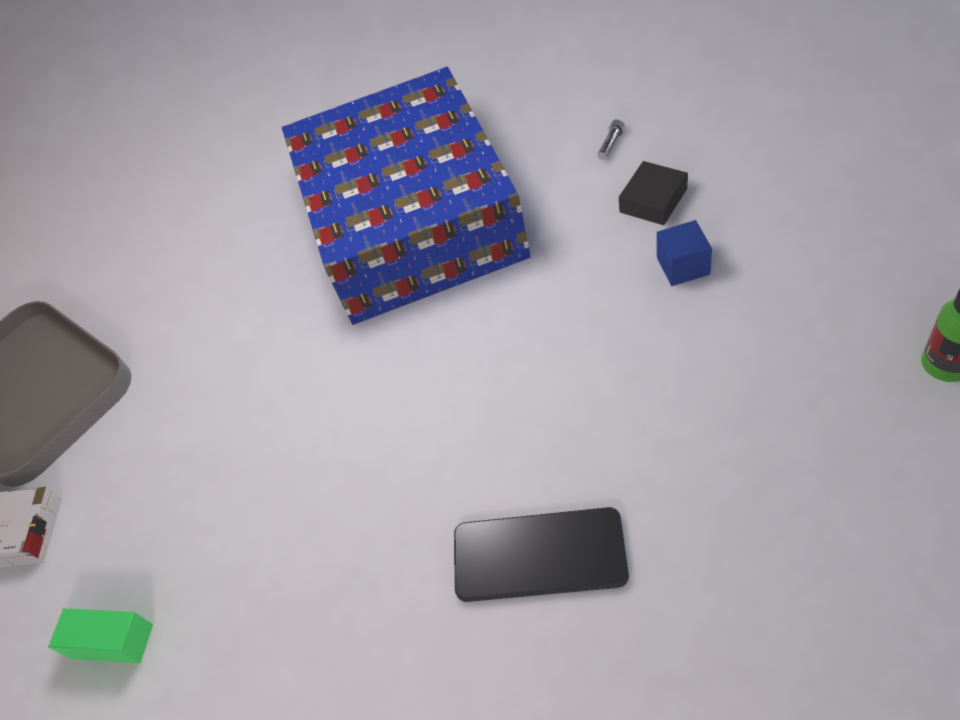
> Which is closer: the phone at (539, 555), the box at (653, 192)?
the phone
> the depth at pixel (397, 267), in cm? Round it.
About 90 centimeters.
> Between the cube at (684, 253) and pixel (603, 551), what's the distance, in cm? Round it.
Approximately 32 centimeters.
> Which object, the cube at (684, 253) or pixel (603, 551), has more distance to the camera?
That would be the cube at (684, 253).
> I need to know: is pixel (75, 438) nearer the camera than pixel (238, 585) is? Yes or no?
no
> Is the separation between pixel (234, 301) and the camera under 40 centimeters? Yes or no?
no
